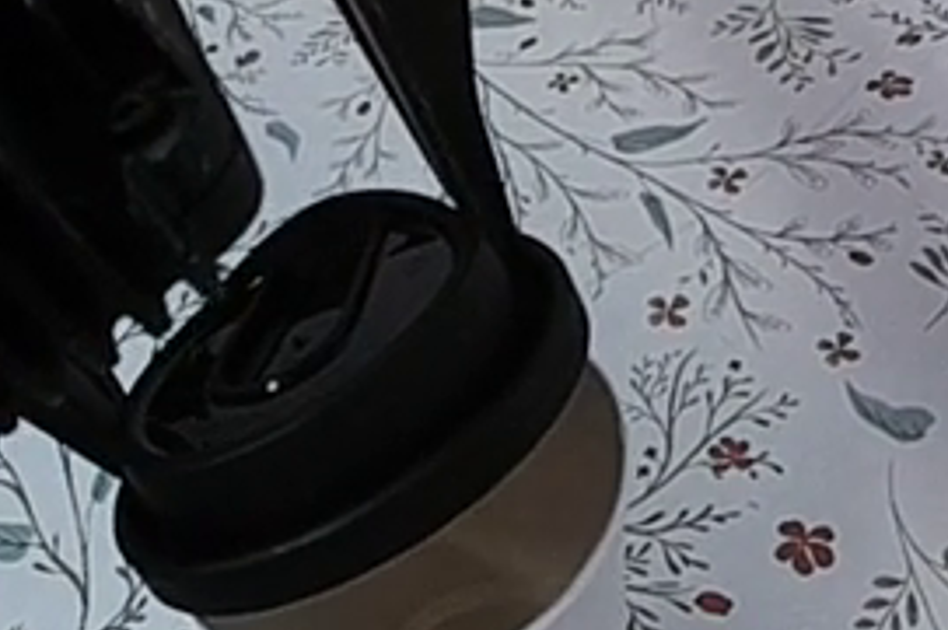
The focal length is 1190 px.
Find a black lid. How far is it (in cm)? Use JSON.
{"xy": [390, 348], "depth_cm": 16.7}
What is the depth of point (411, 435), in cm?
16.7
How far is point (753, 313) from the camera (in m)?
0.352
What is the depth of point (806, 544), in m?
0.304
